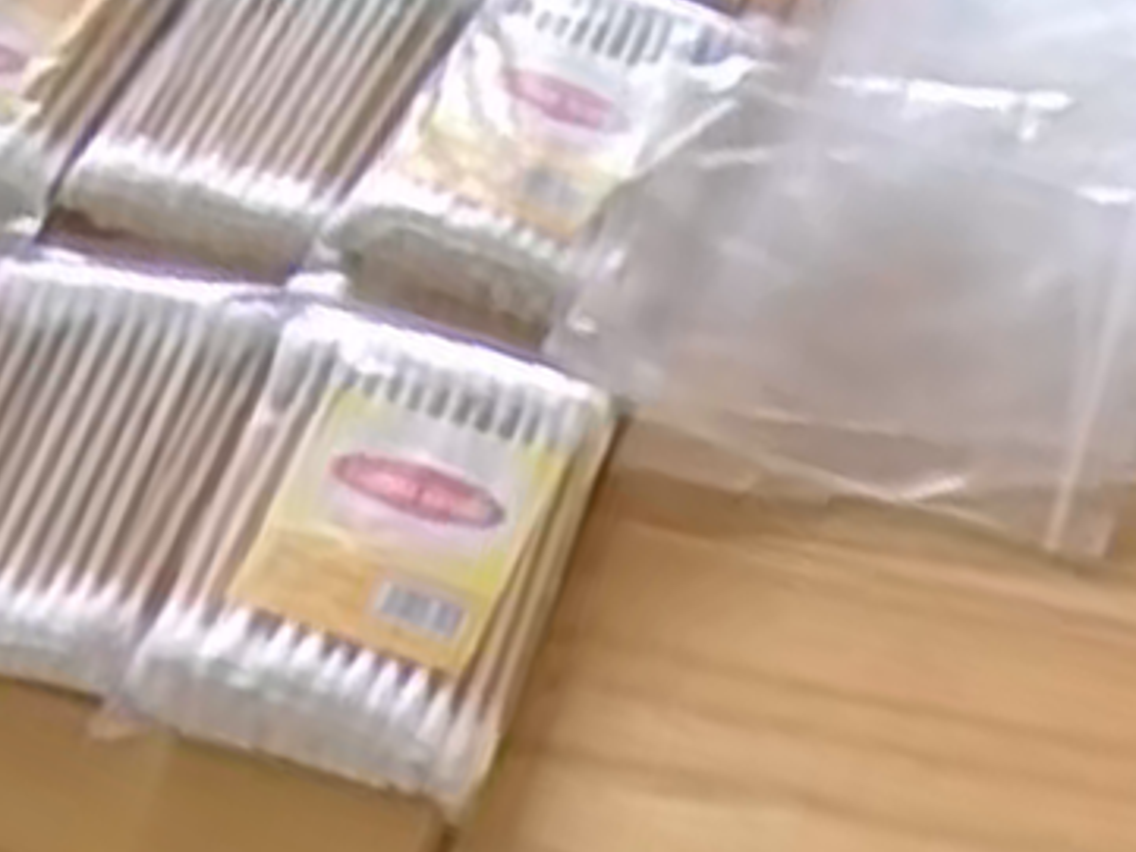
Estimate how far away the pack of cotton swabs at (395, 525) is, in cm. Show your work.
Opposite edges: (456, 336), (291, 765)
Physical size ≈ 7.4 cm
Apparent size = √((456 − 291)² + (765 − 336)²) = 460 px
Focal length ≈ 2510 px
Distance from the camera = focal length × physical size ÷ apparent size = 2510 × 7.4 ÷ 460 = 40.4 cm
